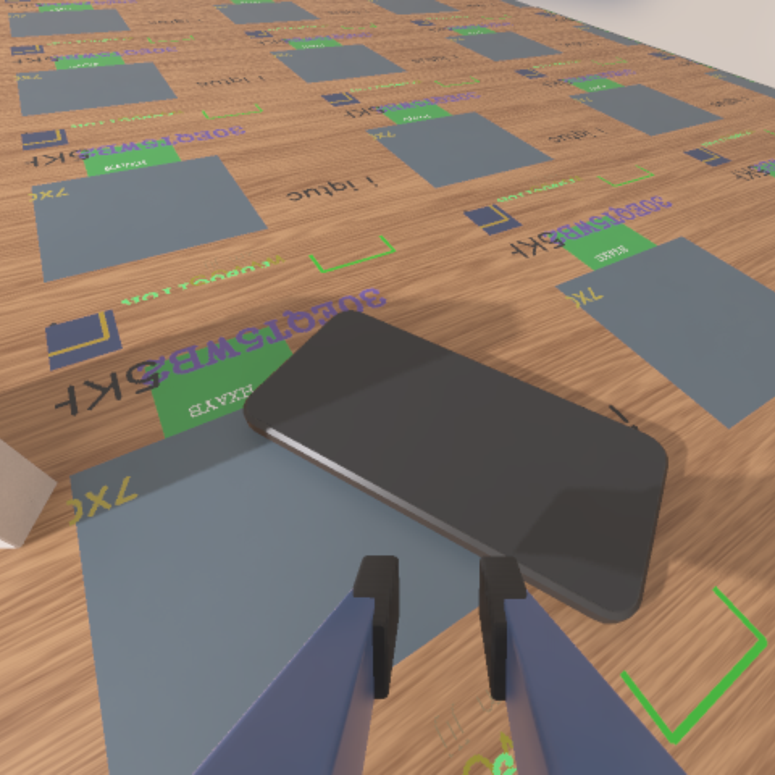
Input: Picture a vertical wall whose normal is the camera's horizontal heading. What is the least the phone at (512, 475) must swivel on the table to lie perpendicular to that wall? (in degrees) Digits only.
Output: 58
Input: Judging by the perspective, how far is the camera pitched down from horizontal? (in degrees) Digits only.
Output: 51
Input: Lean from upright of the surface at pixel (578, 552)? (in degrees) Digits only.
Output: 90
